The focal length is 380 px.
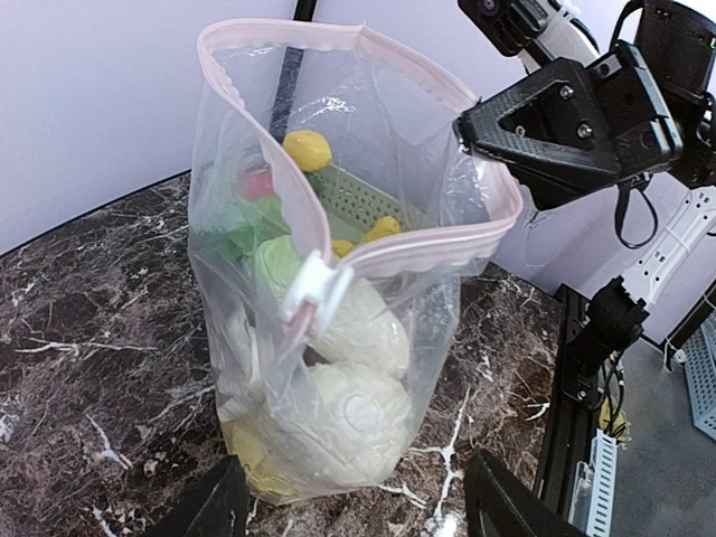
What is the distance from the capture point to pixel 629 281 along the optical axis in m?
0.43

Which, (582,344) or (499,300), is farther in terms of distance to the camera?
(499,300)

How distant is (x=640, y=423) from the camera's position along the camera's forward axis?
447mm

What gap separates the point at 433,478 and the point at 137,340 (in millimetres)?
340

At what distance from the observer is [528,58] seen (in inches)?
7.17

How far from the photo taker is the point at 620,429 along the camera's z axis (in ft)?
1.42

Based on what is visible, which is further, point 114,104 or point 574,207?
point 574,207

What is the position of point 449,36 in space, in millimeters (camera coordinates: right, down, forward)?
(185, -430, 600)

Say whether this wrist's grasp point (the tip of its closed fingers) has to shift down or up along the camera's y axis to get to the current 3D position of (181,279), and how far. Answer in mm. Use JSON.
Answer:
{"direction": "up", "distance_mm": 43}

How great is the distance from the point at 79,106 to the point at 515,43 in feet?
1.79

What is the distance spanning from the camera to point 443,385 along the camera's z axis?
0.43m

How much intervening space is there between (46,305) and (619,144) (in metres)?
0.54

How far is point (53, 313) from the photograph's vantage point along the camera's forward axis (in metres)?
0.35

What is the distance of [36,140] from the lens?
38.1 centimetres

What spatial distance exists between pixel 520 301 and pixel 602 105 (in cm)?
51.1

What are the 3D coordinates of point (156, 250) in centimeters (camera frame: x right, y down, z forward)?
(-26.3, -2.8, 47.9)

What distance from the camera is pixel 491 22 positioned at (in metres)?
0.18

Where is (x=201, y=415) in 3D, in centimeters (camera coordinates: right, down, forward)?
(-13.9, 13.8, 32.8)

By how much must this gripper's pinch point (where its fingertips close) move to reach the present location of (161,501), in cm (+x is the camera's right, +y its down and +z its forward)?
(-15.8, 13.9, 16.1)

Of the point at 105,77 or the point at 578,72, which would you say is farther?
the point at 105,77

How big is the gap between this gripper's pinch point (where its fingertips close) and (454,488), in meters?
0.31

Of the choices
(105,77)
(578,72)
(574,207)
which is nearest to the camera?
(578,72)

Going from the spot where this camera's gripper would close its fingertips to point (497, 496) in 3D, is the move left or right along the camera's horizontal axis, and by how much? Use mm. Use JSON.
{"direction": "right", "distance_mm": 34}

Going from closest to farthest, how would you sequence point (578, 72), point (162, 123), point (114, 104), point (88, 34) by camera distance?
point (578, 72) → point (88, 34) → point (114, 104) → point (162, 123)

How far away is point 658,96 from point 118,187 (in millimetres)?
692

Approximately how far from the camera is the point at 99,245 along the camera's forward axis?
453mm

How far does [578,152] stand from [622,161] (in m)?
0.03
